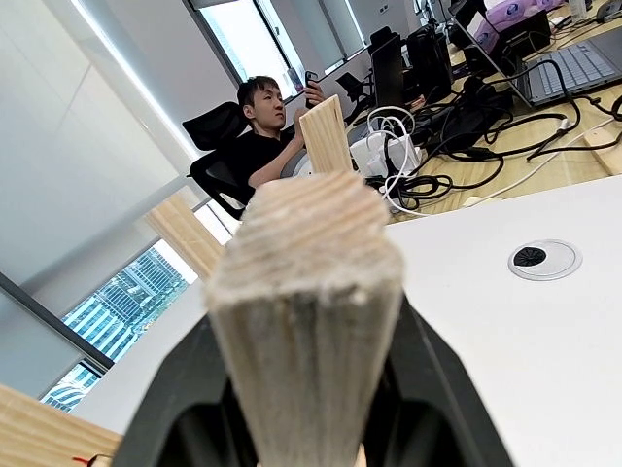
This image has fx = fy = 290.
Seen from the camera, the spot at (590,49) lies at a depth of 618mm.
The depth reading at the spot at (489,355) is 243mm.
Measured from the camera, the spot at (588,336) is 216mm away.
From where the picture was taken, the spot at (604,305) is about 225mm away.
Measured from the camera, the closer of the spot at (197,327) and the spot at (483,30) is the spot at (197,327).
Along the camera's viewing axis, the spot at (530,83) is 630mm out.
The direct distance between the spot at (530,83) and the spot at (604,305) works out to 619mm.
